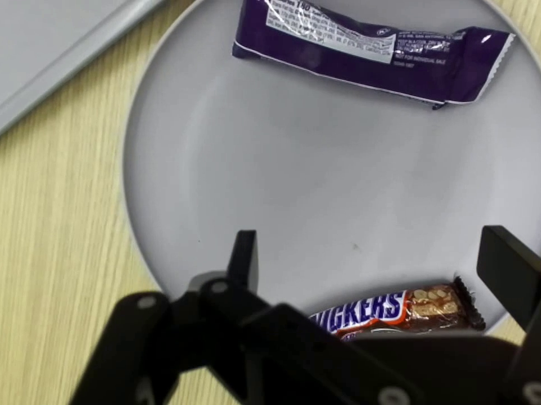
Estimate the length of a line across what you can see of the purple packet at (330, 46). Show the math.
Physical size: about 14.4 cm
Endpoints: (236, 32), (494, 71)
Size in the image = sqrt((494 - 236)^2 + (71 - 32)^2) = 261 px
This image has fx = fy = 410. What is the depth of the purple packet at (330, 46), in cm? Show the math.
Distance from the camera = focal length * physical size / size in the image = 410 * 14.4 / 261 = 22.6 cm
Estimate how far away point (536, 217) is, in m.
0.24
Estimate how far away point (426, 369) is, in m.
0.08
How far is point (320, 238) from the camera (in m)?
0.27
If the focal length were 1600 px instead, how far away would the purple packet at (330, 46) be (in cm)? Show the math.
Distance from the camera = focal length * physical size / size in the image = 1600 * 14.4 / 261 = 88.3 cm
